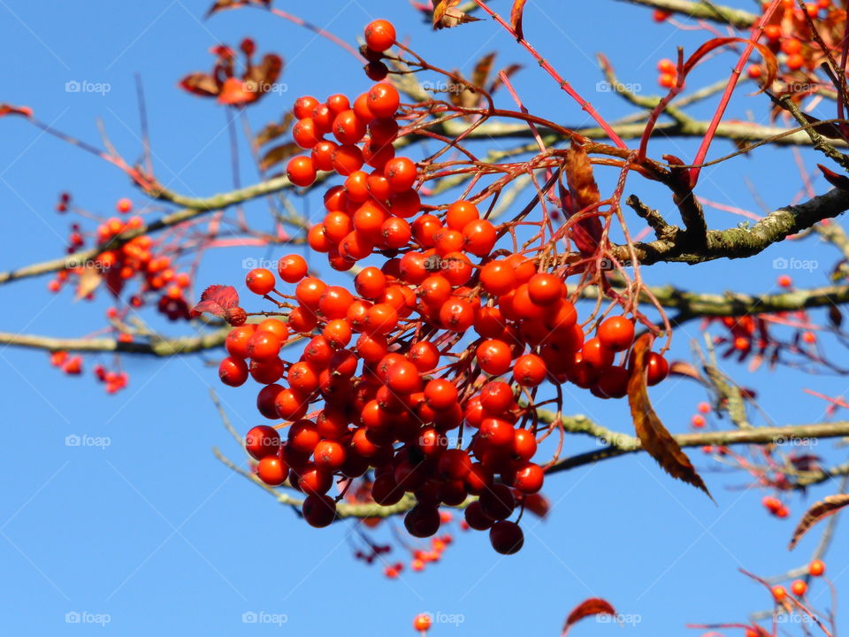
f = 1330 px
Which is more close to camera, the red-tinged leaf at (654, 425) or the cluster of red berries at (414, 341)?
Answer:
red-tinged leaf
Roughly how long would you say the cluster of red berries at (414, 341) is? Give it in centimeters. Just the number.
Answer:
14.5
